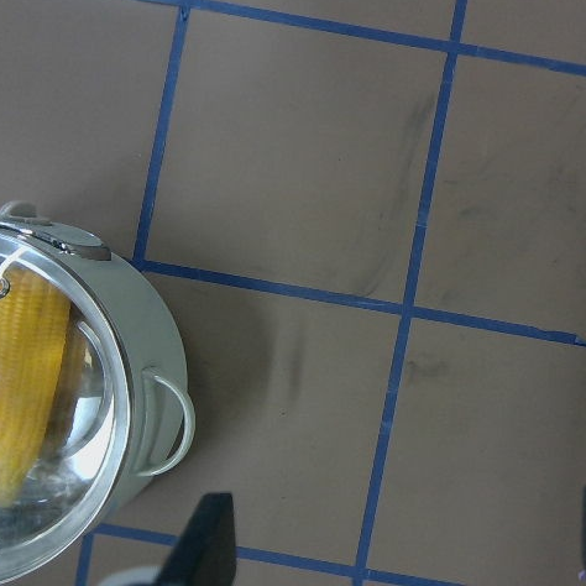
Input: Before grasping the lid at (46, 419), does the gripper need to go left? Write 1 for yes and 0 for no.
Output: 1
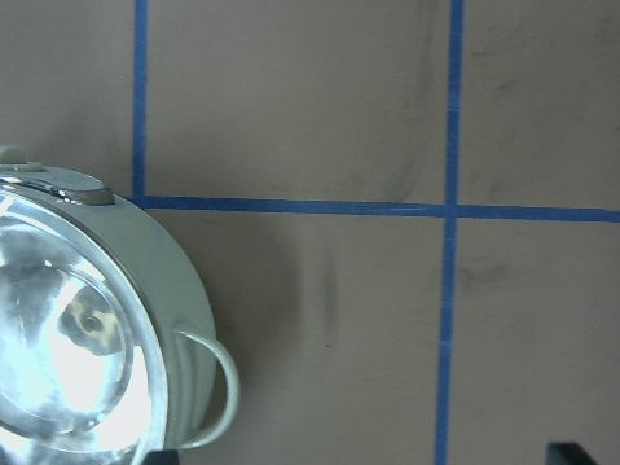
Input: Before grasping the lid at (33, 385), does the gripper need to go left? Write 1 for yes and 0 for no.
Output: 1
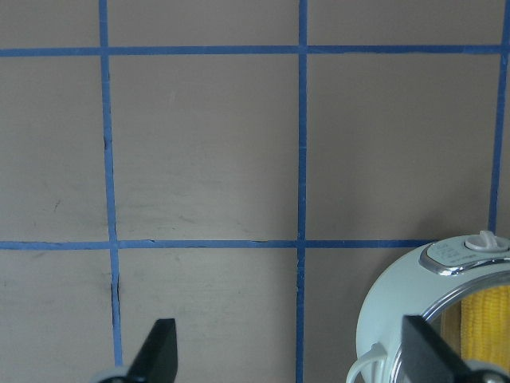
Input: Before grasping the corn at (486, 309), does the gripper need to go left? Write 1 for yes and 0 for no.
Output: 0
